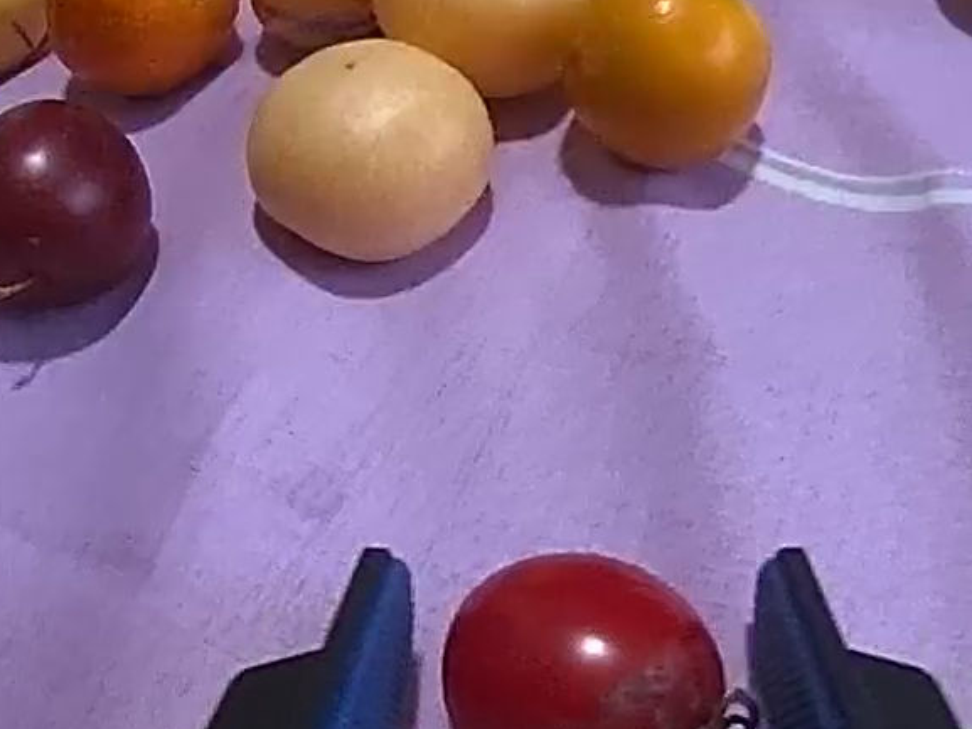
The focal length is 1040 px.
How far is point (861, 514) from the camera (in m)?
0.144
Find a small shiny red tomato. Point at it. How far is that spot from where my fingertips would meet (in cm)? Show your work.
Where the fingertips would meet: at (586, 610), depth ~ 12.9 cm
Small shiny red tomato: at (585, 686), depth ~ 10.5 cm
Ahead = object depth - fingertip depth = 10.5 - 12.9 = -2.4 cm
Right of the fingertips ~ 0.0 cm
Down from the fingertips ~ 0.2 cm
Distance = sqrt(ahead**2 + right**2 + down**2) = sqrt((-2.4)**2 + 0.0**2 + 0.2**2) = 2.4 cm
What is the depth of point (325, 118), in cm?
17.0
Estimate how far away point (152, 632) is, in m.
0.137
